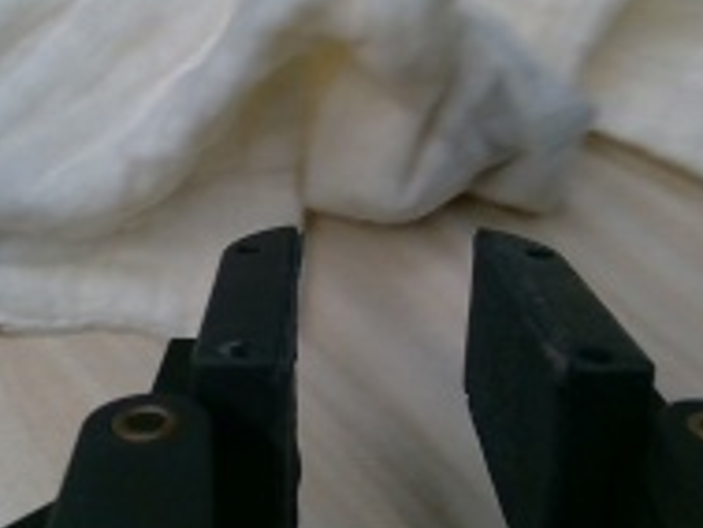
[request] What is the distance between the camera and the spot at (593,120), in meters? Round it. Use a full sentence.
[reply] The distance from the camera to the spot at (593,120) is 0.16 meters.
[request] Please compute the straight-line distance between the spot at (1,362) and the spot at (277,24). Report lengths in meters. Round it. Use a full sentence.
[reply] In the real scene, the spot at (1,362) and the spot at (277,24) are separated by 0.08 meters, point to point.
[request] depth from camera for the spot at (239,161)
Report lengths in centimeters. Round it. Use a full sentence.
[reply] The spot at (239,161) sits 15 centimeters from the camera.
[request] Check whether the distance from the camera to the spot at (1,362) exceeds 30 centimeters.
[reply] no
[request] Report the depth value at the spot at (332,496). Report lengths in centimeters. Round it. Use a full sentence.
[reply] In this image, the depth of the spot at (332,496) is roughly 13 centimeters.
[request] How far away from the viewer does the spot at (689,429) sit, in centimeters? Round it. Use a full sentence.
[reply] In this image, the depth of the spot at (689,429) is roughly 7 centimeters.
